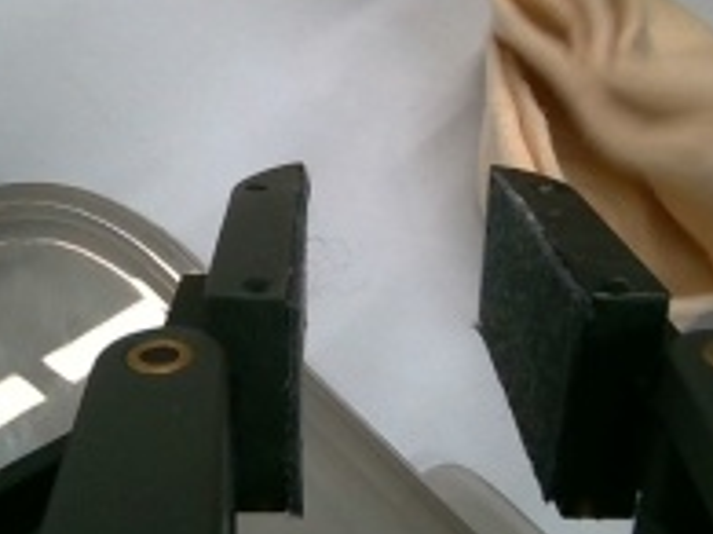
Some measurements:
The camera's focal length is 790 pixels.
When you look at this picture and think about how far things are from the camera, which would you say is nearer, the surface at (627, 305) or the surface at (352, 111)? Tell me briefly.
The surface at (627, 305) is closer to the camera.
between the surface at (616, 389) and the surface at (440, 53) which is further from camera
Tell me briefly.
I think the surface at (440, 53).
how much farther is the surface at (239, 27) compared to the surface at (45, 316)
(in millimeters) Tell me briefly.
That's about 40 millimeters.
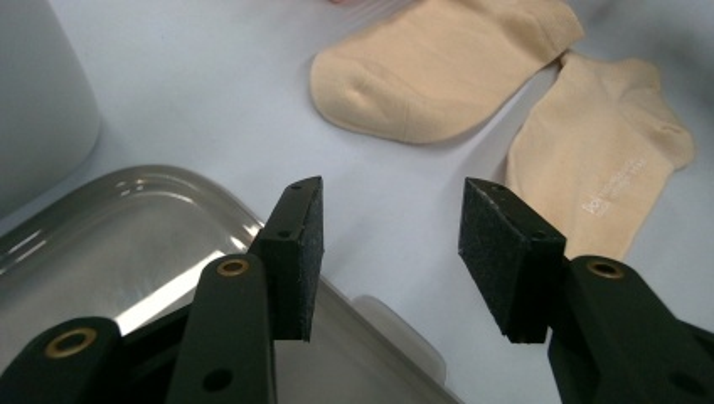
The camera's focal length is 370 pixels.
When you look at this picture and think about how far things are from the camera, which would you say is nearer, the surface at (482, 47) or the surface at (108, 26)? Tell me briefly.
The surface at (108, 26) is closer to the camera.
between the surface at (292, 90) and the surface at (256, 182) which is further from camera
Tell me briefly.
I think the surface at (292, 90).
